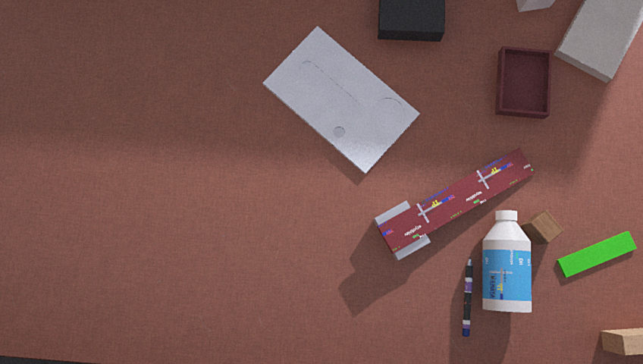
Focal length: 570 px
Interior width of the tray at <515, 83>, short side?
6.7 centimetres
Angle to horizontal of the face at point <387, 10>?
0 deg
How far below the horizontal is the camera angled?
81 deg
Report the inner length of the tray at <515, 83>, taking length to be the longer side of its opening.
9.4 centimetres
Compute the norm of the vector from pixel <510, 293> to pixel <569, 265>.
12.6 centimetres
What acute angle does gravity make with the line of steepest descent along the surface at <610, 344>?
0 deg
